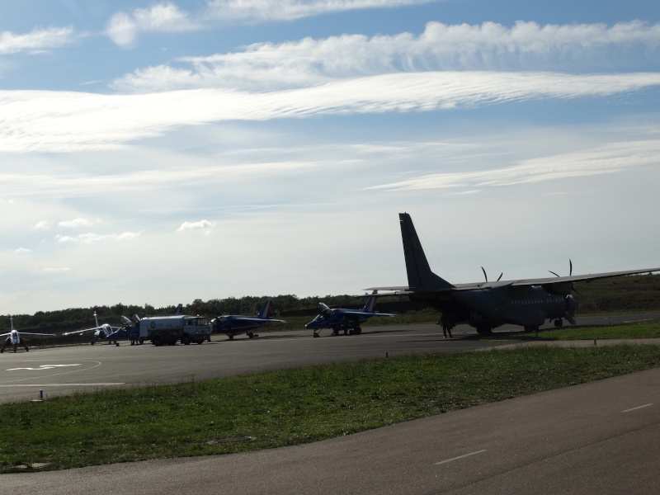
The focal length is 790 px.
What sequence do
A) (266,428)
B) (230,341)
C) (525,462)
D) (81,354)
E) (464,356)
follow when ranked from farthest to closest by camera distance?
1. (230,341)
2. (81,354)
3. (464,356)
4. (266,428)
5. (525,462)

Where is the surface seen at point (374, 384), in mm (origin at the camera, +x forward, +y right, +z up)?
(25172, 1425, -4326)

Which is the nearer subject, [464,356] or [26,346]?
[464,356]

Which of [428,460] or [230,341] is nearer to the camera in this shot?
[428,460]

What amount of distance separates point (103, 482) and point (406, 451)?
485cm

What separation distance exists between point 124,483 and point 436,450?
16.3 feet

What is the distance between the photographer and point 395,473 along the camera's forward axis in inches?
447

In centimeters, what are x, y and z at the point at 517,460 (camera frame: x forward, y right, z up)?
(1161, 274, -312)

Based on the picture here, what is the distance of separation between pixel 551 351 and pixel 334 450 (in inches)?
803

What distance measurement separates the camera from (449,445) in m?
13.4

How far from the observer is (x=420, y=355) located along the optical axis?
110ft

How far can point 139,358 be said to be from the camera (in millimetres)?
49375

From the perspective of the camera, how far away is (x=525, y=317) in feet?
169

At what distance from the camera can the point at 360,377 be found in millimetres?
26953

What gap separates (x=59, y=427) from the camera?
1902cm

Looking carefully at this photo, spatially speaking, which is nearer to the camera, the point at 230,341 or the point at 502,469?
the point at 502,469

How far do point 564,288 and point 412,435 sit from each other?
4039cm

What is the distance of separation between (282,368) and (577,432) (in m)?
20.4

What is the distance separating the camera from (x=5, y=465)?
14141 millimetres

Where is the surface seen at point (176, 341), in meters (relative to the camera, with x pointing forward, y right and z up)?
(73.31, -14.12, -8.72)

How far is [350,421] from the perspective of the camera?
17.8 m

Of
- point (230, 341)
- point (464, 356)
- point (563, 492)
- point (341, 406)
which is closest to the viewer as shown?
point (563, 492)

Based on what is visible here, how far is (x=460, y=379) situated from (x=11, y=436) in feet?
43.0
